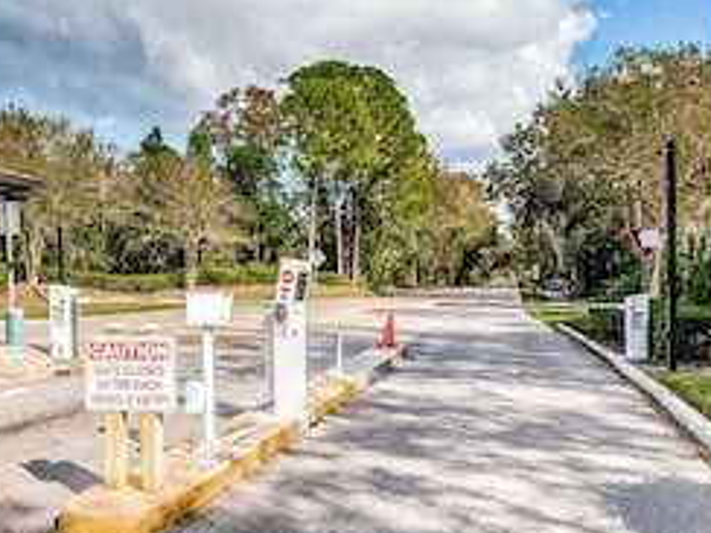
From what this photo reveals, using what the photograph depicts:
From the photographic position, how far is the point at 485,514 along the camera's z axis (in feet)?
16.7

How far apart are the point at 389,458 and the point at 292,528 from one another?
192cm

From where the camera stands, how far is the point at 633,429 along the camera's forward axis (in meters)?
8.11

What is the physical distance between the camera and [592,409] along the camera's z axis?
9246 millimetres

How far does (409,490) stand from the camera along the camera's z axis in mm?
5632

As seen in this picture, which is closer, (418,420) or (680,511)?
(680,511)

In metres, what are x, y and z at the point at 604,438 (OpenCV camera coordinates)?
(2.22, 1.55, 7.61)

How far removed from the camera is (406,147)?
171ft

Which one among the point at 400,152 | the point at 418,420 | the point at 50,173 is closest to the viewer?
the point at 418,420

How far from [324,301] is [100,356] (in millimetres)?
33915

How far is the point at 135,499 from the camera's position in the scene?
4.62 m

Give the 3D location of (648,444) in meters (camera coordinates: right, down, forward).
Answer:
(2.54, 1.56, 7.43)

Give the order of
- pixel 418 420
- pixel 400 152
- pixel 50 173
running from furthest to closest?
1. pixel 400 152
2. pixel 50 173
3. pixel 418 420

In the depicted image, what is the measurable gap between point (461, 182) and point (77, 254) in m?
32.7

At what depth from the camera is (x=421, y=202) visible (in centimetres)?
5326

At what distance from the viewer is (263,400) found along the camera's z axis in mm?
9370

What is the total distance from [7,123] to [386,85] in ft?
73.6

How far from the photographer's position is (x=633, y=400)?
32.9 feet

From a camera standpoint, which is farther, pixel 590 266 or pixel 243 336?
pixel 590 266

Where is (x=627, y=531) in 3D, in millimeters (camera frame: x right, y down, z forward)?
(1557, 1529, 4860)

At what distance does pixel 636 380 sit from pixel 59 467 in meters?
8.00

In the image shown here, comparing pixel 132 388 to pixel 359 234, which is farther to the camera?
pixel 359 234

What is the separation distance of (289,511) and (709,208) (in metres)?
27.7
